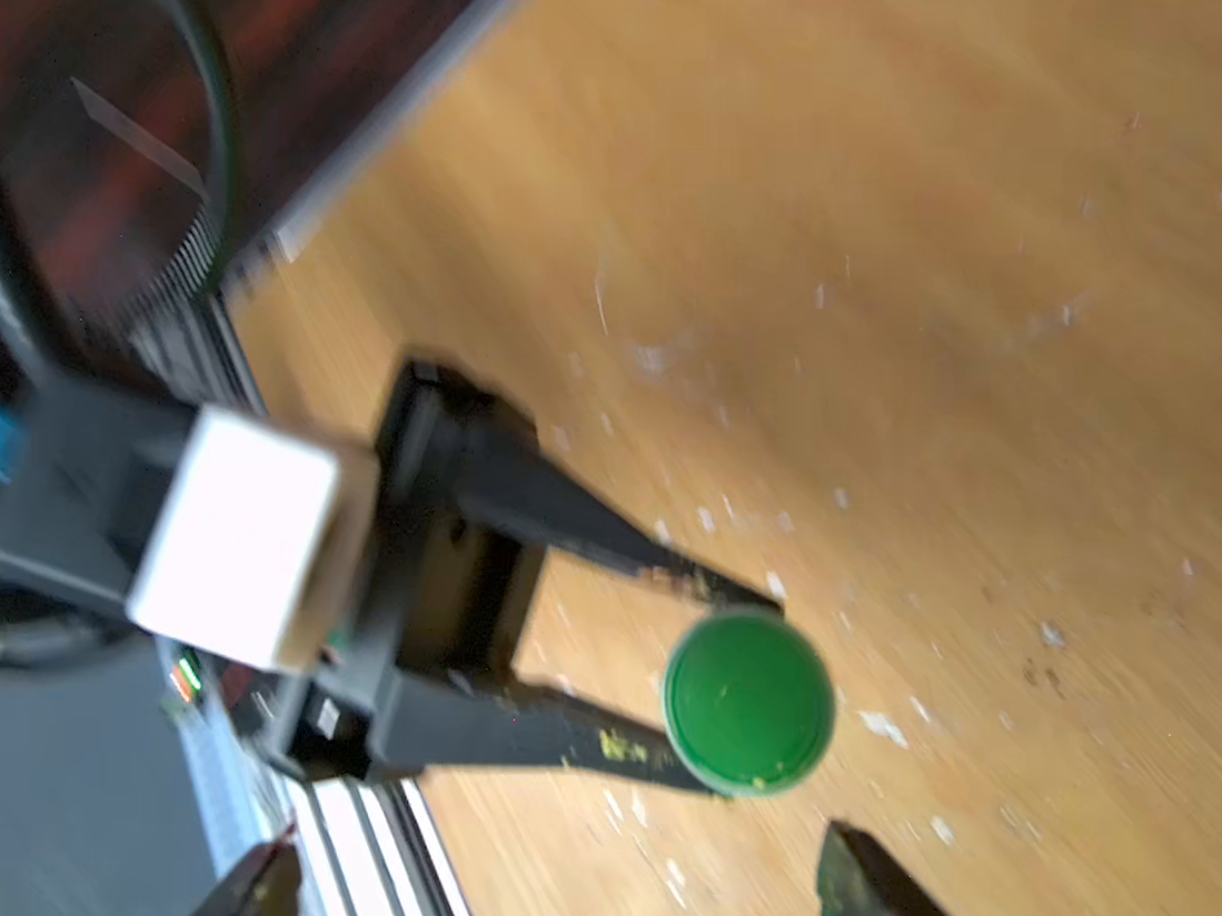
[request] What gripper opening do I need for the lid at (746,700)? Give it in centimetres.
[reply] 3.2 cm
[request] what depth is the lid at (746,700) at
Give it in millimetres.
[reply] 141 mm
